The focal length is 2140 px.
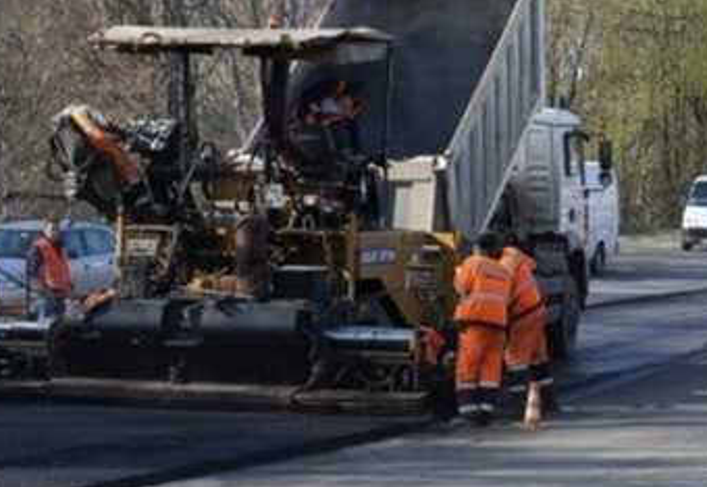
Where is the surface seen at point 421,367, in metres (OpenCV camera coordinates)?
(0.55, 1.01, 17.59)

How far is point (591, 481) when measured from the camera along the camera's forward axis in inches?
566

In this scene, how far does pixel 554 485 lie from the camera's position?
46.5 feet

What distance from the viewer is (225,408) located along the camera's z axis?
58.6 ft

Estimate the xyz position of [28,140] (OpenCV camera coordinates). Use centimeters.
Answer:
(-681, -215, 4465)

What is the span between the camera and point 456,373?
17.8 metres

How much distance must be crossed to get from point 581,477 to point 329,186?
452 cm

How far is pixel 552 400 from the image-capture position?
1916cm

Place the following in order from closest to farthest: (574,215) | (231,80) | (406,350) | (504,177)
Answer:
1. (406,350)
2. (504,177)
3. (574,215)
4. (231,80)

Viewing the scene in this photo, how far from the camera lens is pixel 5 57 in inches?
1777

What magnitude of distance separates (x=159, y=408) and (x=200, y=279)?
122 centimetres

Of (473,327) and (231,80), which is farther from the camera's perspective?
(231,80)

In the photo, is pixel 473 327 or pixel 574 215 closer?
pixel 473 327

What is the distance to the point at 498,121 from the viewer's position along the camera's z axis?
20.4 metres

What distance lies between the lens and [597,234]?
40.9 metres

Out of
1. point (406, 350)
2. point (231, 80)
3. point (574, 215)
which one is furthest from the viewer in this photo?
point (231, 80)

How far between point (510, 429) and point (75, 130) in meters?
4.39

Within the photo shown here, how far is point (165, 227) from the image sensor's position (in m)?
18.4

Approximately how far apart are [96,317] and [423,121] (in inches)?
145

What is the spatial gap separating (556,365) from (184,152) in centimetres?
646

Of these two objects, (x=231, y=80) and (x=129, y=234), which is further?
(x=231, y=80)

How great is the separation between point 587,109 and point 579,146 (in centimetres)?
3842

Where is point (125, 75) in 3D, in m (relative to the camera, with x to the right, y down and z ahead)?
(-4.33, -3.18, 40.57)
